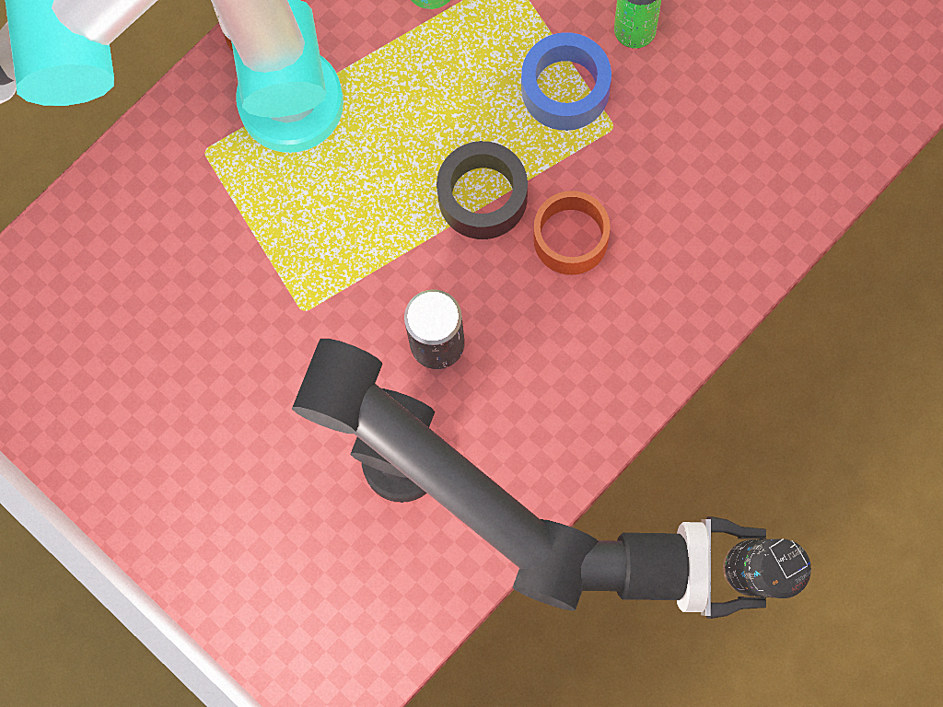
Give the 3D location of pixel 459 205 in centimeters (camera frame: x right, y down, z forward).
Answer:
(-1.4, -17.8, 227.3)

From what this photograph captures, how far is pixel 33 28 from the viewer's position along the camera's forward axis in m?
1.894

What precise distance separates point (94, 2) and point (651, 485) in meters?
1.338

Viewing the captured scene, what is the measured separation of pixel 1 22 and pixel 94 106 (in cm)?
22.1

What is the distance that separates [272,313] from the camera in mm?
2295

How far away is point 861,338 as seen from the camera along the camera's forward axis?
9.704 ft

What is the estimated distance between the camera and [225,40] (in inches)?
94.02

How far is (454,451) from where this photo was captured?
1962mm

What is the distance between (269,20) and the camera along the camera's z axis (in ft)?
6.727

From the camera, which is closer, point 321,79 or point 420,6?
point 321,79

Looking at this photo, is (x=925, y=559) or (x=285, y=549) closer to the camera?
(x=285, y=549)

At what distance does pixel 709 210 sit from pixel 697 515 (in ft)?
2.359

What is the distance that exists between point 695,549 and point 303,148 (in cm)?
72.1

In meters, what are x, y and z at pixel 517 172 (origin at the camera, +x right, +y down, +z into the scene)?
(0.055, -0.218, 2.282)

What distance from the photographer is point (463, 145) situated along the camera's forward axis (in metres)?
2.292

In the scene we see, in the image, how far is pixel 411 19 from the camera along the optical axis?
7.837 feet
